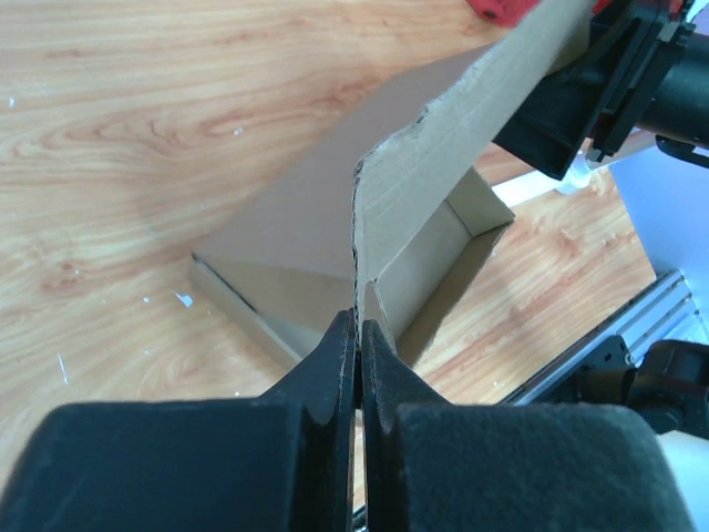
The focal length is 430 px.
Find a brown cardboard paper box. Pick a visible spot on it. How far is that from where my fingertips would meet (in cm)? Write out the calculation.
Where the fingertips would meet: pixel (359, 323), depth ≈ 14.9 cm
Brown cardboard paper box: pixel (390, 191), depth ≈ 13.1 cm
Forward = object depth - fingertip depth = 13.1 - 14.9 = -1.8 cm
Right of the fingertips ≈ 1.0 cm
Down from the fingertips ≈ -4.2 cm
Distance = √(forward² + right² + down²) = √((-1.8)² + 1.0² + (-4.2)²) = 4.7 cm
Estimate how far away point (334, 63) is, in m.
0.46
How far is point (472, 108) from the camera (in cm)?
15.6
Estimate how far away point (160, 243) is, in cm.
34.5
